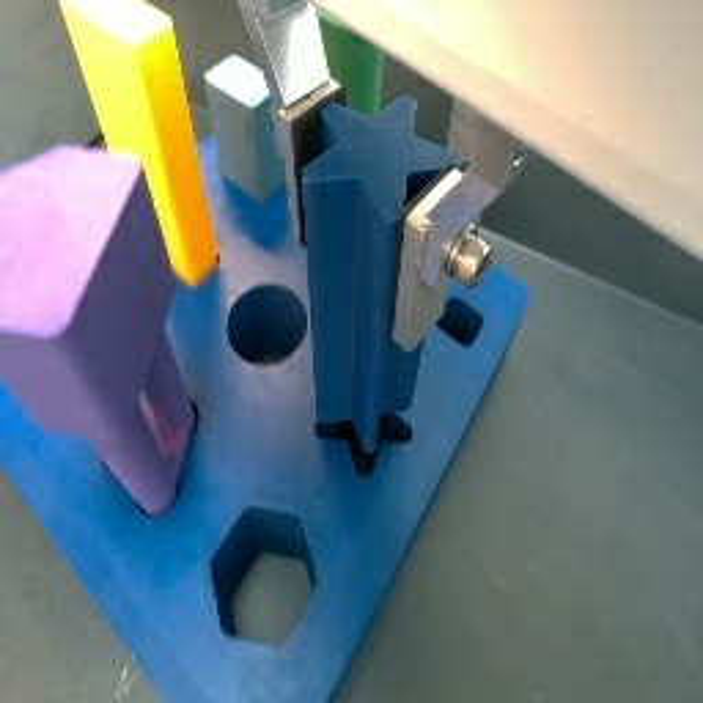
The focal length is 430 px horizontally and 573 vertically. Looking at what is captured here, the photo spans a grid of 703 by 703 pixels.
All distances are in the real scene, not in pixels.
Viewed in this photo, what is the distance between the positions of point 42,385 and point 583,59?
13.3 centimetres

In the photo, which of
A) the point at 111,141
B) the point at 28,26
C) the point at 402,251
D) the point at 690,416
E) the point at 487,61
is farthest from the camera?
the point at 28,26

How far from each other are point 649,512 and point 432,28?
0.256 meters

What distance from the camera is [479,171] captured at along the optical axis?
4.02 inches

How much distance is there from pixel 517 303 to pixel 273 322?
0.473ft

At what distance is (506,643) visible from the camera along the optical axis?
21.0cm

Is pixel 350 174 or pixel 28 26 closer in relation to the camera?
pixel 350 174

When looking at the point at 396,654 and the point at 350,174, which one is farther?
the point at 396,654

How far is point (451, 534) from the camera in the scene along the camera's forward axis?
0.234 m

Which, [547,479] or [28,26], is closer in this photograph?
[547,479]

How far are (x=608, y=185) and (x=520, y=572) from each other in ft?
0.655

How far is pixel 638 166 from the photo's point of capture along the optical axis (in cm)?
6.1

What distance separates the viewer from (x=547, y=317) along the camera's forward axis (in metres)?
0.306

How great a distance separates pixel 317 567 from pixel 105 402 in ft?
0.313

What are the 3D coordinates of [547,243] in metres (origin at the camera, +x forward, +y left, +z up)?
(0.328, -0.157, 0.063)

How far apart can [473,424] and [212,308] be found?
163 millimetres

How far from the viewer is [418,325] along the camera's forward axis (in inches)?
4.85

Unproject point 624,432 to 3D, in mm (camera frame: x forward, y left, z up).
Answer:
(266, -176, -38)

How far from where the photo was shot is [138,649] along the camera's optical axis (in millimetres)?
158

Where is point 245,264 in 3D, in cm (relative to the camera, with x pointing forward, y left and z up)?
(25.0, 5.7, 3.8)

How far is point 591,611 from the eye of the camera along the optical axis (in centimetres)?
21.8

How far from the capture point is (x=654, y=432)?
0.267 m

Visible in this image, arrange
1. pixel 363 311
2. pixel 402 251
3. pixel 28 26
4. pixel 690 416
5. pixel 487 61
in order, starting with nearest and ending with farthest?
pixel 487 61, pixel 402 251, pixel 363 311, pixel 690 416, pixel 28 26
